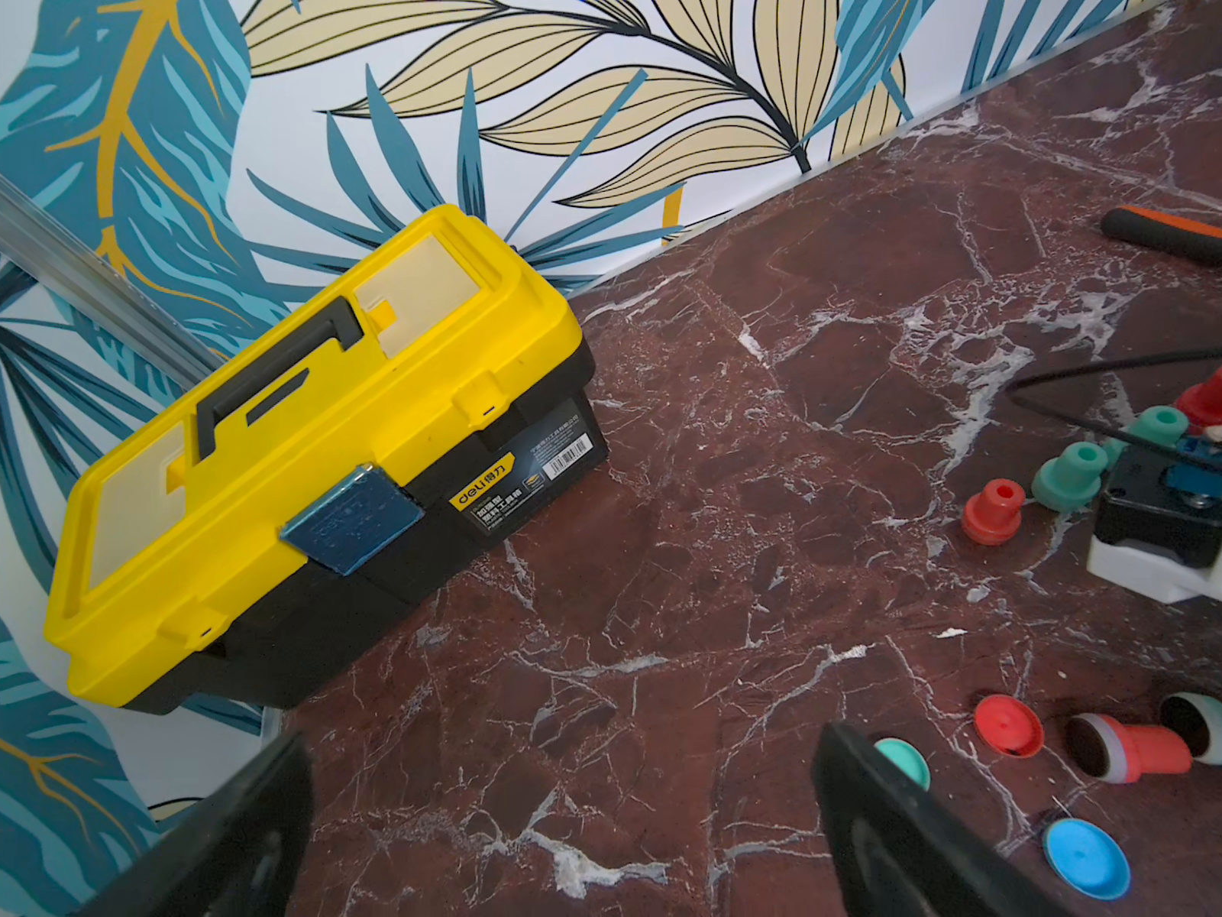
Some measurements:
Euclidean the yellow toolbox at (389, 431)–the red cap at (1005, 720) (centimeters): 36
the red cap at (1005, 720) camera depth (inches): 10
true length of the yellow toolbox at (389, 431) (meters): 0.35
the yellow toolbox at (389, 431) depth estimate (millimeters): 301
